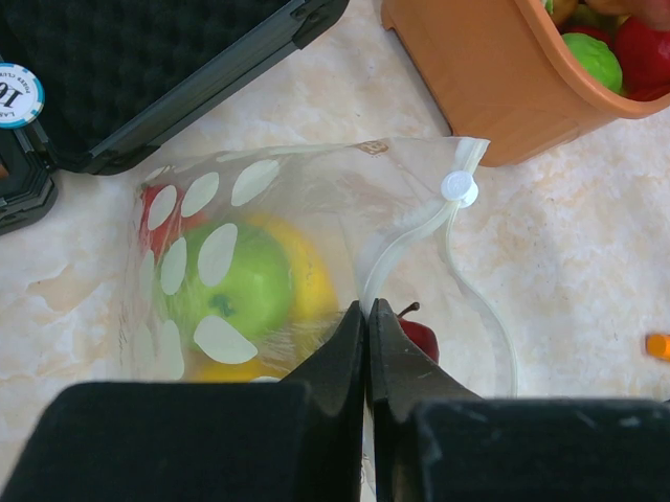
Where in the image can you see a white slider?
(460, 187)

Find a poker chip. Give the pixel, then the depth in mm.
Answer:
(5, 94), 285 mm

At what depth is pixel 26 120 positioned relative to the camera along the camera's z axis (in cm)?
28.5

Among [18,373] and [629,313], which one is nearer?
[18,373]

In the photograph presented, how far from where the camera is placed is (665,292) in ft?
1.664

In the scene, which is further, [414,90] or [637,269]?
[637,269]

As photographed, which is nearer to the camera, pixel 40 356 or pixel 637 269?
pixel 40 356

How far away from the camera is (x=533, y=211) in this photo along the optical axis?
47.1cm

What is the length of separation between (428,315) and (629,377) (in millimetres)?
253

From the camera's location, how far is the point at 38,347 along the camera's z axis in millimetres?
312

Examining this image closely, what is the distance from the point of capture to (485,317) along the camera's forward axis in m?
0.423

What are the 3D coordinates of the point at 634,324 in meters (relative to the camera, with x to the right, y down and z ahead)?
(0.338, 0.083, 0.481)

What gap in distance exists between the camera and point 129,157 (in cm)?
30.0

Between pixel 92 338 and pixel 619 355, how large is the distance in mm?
497

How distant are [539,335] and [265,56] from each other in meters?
0.359

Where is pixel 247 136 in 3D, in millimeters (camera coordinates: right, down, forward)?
(-73, -97, 390)

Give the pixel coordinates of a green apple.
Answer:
(233, 277)

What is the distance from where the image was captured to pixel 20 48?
0.992 ft

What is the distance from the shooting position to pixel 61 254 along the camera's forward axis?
0.328 metres

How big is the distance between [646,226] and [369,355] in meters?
0.559
